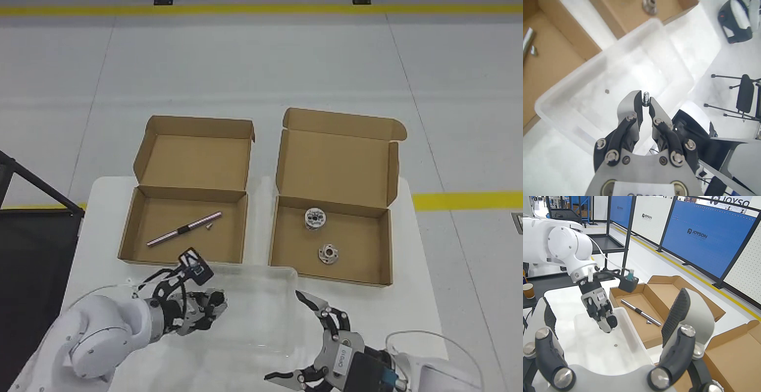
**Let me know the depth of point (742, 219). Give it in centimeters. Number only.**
158

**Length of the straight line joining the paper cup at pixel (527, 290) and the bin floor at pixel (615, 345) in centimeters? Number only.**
64

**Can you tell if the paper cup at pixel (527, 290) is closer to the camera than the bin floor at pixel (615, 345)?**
no

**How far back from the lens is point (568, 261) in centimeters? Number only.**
28

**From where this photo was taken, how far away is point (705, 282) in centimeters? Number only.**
199

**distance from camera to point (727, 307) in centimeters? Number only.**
166

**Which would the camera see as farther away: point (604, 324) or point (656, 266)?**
point (656, 266)

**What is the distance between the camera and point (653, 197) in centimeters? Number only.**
239

